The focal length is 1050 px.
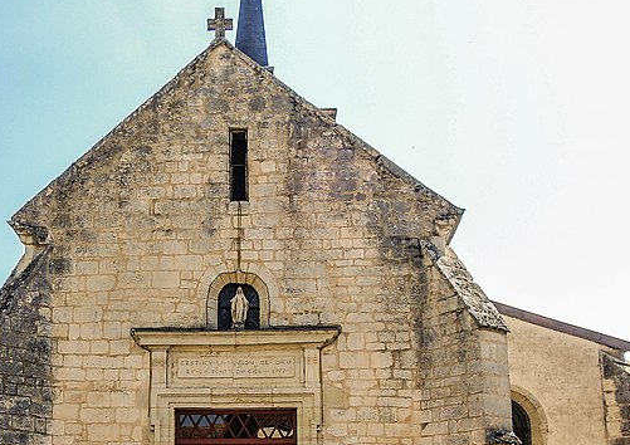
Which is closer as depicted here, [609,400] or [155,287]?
[155,287]

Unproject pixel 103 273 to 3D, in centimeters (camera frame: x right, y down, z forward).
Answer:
(-311, 74, 1520)

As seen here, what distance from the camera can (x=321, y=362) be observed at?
49.0ft

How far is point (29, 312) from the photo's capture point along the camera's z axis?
14614 millimetres

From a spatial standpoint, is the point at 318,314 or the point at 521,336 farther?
the point at 521,336

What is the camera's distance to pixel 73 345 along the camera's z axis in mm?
14813

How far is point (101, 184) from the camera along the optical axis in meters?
15.6

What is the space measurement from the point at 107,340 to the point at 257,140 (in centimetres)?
378

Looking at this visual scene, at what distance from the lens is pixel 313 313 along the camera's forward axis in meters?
15.2

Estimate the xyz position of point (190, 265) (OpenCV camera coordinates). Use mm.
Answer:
(-1834, 637, 15338)

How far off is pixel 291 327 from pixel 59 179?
4153 millimetres

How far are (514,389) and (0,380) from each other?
927cm

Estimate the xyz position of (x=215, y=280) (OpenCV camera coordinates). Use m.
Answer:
(-1.46, 0.86, 15.29)

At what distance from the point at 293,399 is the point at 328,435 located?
71cm

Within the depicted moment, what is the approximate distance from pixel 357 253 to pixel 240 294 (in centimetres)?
182

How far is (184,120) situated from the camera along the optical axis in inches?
627

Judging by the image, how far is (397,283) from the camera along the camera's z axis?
15.4 meters

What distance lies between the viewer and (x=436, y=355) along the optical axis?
48.9 ft

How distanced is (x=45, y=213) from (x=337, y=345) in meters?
4.76

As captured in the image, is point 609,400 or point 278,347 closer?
point 278,347

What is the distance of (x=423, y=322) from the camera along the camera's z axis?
1519 cm
